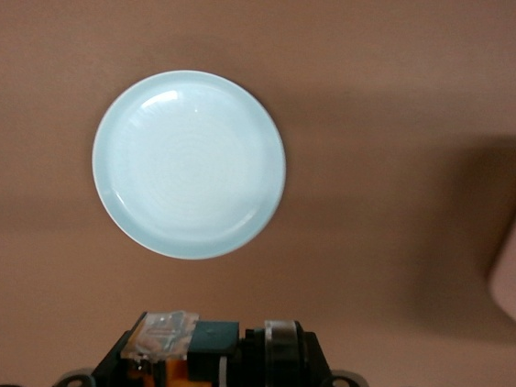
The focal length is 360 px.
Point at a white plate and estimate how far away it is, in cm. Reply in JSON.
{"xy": [190, 156], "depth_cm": 35.7}
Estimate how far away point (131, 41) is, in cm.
32.1
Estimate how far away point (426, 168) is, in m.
0.38
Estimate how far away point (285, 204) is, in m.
0.38
